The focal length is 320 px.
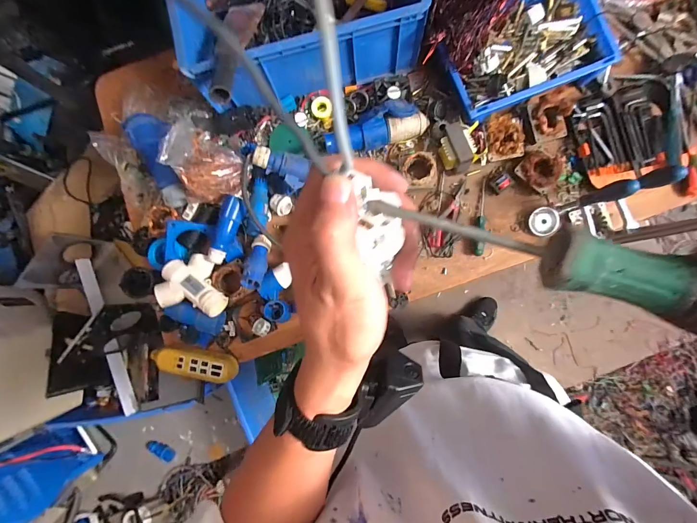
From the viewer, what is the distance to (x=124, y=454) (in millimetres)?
1427

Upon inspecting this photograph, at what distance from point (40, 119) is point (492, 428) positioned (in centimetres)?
171.8

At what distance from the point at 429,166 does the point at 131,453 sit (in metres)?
1.716

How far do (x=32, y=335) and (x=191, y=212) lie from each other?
70.5 cm

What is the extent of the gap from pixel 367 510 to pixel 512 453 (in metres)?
0.137

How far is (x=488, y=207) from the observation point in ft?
2.387

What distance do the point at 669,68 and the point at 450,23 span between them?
0.506 m

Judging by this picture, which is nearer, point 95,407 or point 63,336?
point 63,336

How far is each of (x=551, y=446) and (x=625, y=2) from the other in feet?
3.235

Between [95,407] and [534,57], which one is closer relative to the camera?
[534,57]

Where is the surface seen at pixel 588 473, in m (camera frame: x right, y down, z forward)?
(0.183, 0.161, 0.246)

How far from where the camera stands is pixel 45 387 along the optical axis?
0.967 m

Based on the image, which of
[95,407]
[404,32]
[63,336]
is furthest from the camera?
[95,407]

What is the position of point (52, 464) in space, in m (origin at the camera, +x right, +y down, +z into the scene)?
(-1.094, 0.749, 1.192)

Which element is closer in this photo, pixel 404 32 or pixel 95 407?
pixel 404 32

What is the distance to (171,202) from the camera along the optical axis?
72.4 cm

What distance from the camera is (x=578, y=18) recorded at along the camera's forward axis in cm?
65.6

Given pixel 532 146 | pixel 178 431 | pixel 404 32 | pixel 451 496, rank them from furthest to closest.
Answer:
pixel 178 431 → pixel 532 146 → pixel 404 32 → pixel 451 496

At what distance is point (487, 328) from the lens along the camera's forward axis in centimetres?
130.7

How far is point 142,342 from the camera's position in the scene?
104.8cm

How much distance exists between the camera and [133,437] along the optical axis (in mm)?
1432

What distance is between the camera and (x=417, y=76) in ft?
2.481

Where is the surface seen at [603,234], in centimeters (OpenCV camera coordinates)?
(55.7, -5.8, 70.7)
